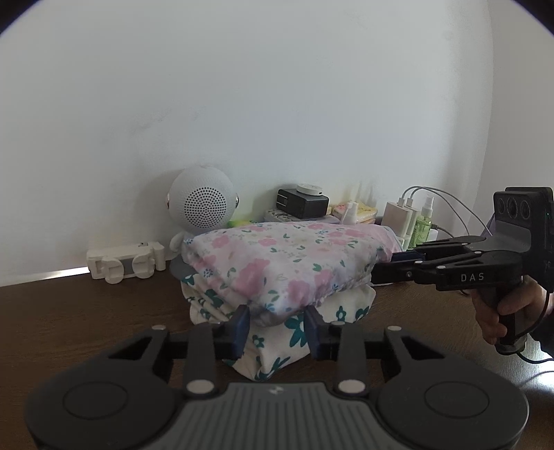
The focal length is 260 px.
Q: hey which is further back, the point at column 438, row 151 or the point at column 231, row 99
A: the point at column 438, row 151
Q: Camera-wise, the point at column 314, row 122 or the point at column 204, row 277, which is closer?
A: the point at column 204, row 277
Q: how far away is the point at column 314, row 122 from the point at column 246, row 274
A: 32.3 centimetres
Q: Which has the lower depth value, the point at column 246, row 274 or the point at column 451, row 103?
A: the point at column 246, row 274
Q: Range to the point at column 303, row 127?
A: 37.2 centimetres
